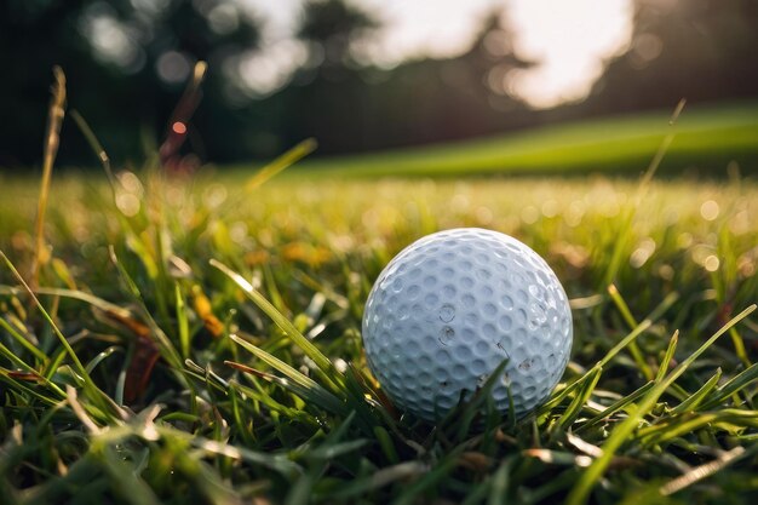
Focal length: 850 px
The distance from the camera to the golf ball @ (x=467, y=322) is 17.4 cm.
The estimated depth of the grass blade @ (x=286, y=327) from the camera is 17.4 cm.
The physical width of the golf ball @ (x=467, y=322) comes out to 4.3 cm.
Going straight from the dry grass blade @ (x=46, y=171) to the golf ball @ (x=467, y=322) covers 11.4 cm.
